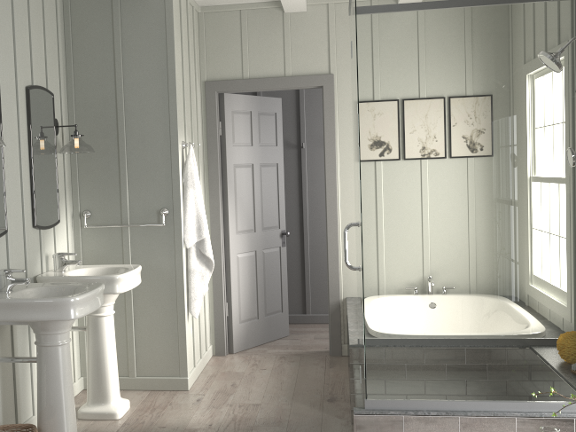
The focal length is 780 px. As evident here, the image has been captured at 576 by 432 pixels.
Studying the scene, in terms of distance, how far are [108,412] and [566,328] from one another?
2694 mm

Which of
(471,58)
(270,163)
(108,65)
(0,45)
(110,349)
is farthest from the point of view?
(270,163)

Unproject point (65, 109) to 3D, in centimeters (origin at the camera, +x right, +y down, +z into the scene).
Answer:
(-150, -72, 516)

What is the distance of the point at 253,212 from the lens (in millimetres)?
6572

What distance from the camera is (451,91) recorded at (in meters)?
3.24

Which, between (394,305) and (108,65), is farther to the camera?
(108,65)

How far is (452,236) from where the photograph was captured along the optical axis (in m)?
3.27

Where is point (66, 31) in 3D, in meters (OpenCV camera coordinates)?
(-1.50, -1.25, 5.18)

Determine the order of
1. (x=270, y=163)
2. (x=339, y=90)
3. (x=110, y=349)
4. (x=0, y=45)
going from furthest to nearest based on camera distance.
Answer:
(x=270, y=163) > (x=339, y=90) > (x=110, y=349) > (x=0, y=45)

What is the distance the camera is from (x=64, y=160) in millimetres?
5091

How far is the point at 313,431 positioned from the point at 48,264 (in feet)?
6.22

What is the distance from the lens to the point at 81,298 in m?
3.73

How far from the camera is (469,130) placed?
325 cm

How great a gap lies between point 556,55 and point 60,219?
3175mm

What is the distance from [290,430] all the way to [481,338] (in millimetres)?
1569

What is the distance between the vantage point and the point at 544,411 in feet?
10.7

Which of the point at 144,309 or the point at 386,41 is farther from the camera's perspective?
the point at 144,309

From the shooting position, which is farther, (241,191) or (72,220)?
(241,191)

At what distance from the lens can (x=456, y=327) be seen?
3.29 metres

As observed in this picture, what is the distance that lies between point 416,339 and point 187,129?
9.00 feet

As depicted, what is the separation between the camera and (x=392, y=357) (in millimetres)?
3319

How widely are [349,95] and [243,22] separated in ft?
3.30

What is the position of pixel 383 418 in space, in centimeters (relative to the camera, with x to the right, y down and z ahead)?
(39, 84, 329)
